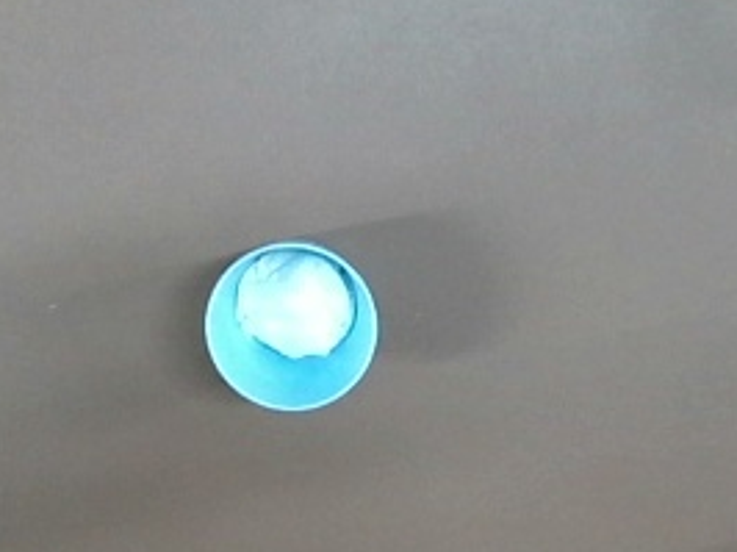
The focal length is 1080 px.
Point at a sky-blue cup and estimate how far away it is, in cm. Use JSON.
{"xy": [281, 381], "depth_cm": 54.8}
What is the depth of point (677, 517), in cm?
59.4
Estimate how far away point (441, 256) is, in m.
0.55
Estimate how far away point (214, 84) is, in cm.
52.7
